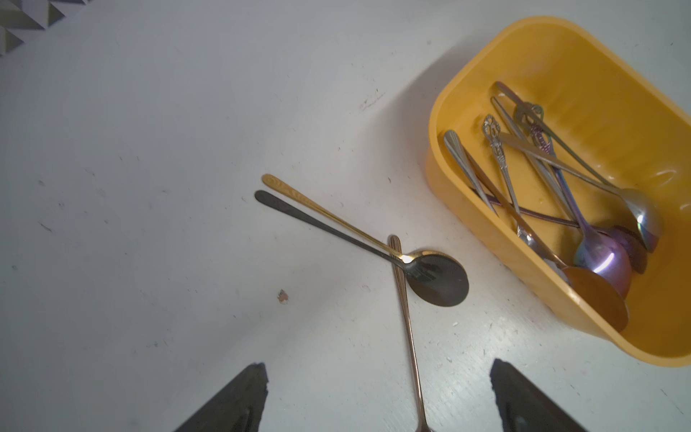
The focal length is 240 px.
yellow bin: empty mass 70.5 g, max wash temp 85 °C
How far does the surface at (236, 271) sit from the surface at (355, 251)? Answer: 11.4 cm
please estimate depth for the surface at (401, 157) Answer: 24.9 cm
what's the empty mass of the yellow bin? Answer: The yellow bin's empty mass is 70.5 g.
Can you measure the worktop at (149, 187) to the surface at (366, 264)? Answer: 23.2 cm
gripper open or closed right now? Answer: Open.
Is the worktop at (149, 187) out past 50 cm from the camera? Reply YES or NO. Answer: NO
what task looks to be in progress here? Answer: Sorting spoons, likely into the bin.
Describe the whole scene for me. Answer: A pale, slightly marked surface seen from above, with a few long-handled metal spoons lying crossed near the middle. A yellow plastic bin at the right holds more metal cutlery in mixed finishes. Two dark gripper fingers show at the bottom edge.
